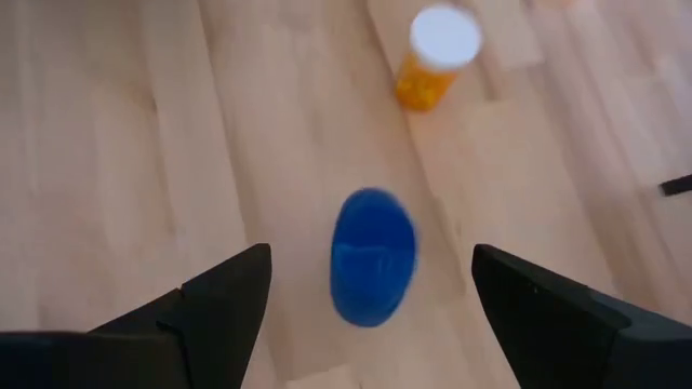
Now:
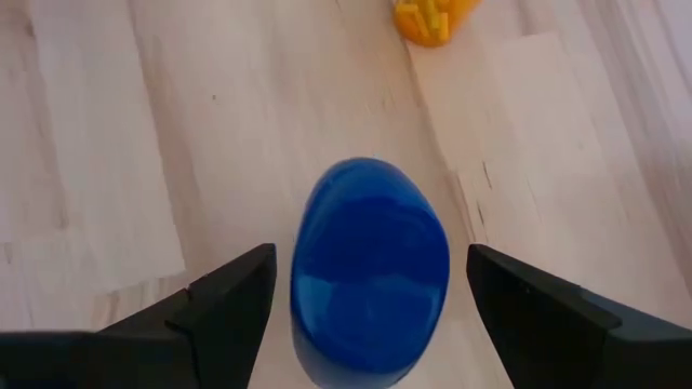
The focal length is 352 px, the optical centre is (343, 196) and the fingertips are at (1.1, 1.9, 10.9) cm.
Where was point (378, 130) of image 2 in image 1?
[385, 169]
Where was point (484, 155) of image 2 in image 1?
[461, 186]
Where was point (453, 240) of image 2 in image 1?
[430, 242]
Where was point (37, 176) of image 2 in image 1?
[155, 200]
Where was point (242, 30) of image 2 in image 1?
[291, 103]
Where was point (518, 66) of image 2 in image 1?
[485, 124]
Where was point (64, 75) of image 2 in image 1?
[174, 136]
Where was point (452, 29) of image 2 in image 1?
[436, 100]
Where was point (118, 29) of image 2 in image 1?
[209, 106]
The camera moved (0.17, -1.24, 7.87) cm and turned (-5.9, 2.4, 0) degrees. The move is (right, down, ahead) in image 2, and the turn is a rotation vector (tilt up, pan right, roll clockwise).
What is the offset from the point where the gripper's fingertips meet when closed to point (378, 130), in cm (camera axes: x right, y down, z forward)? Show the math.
In image 1: (385, 169)
Lens distortion: small
With the camera's turn undone = (385, 169) rotated by (5.9, -2.4, 0) degrees = (371, 132)
Parallax in x = 371 - 378 = -7 px, too small to triangulate
Estimated depth ≈ 18.6 cm
Right of the camera = (x - centre x) * depth / focal length = (378 - 343) * 18.6 / 352 = 1.8 cm
Down from the camera = (y - centre y) * depth / focal length = (130 - 196) * 18.6 / 352 = -3.5 cm
Offset = (right, down, depth) - fingertips = (1.8, -3.5, 18.6) - (1.1, 1.9, 10.9) = (0.7, -5.4, 7.7) cm
Is that point where the fingertips would close? no
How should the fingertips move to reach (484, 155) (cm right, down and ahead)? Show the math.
In image 1: (461, 186)
Lens distortion: small
With the camera's turn undone = (461, 186) rotated by (5.9, -2.4, 0) degrees = (446, 150)
Parallax in x = 446 - 484 = -38 px
Pixels from centre = 446 - 343 = 103 px
Depth = (focal length * move right - pixels from centre * move ahead) / parallax = (352 * 0.17 - 103 * 7.87) / (-38) = (59.84 - 810.61) / (-38) = -750.77 / (-38) = 19.8 cm
Right of the camera = (x - centre x) * depth / focal length = (484 - 343) * 19.8 / 352 = 7.9 cm
Down from the camera = (y - centre y) * depth / focal length = (155 - 196) * 19.8 / 352 = -2.3 cm
Offset = (right, down, depth) - fingertips = (7.9, -2.3, 19.8) - (1.1, 1.9, 10.9) = (6.8, -4.2, 8.9) cm
Is that point where the fingertips would close? no
